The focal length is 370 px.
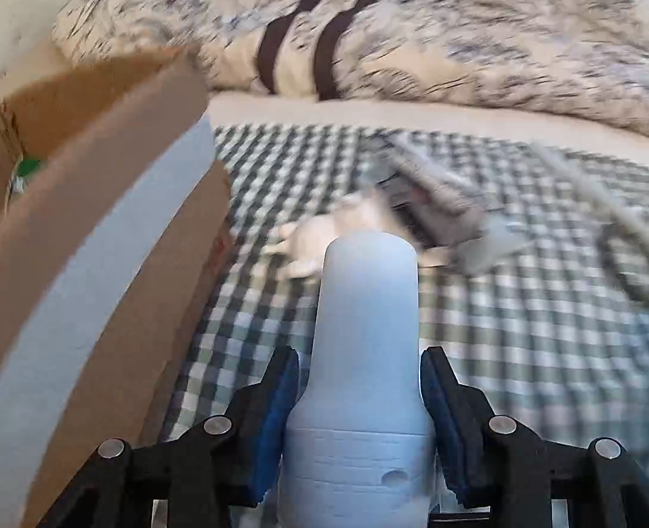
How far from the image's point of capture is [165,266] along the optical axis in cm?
15.6

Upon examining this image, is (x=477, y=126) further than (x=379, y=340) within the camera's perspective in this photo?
Yes

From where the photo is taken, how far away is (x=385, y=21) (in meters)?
0.48

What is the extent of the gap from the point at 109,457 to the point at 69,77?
0.818 ft

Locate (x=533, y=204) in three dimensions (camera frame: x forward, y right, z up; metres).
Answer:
(0.269, 0.174, 0.050)

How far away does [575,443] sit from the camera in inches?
5.36

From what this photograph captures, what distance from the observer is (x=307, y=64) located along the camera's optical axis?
1.488ft

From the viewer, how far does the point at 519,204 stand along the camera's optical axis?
0.27m

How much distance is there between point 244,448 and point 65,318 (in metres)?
0.07

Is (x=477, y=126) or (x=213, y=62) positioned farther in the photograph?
(x=213, y=62)

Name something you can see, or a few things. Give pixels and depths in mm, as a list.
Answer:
- open cardboard box (74, 223): 99 mm
- pale plastic bottle (364, 369): 98 mm

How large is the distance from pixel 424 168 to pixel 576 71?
35.3 cm

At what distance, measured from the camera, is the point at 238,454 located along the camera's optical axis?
0.07 m

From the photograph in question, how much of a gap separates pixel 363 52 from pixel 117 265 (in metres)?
0.43

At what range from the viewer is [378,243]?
0.12 m

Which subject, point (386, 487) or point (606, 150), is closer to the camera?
point (386, 487)

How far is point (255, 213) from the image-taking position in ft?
0.97

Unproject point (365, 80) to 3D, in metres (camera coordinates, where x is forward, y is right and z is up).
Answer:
(0.435, 0.050, 0.239)
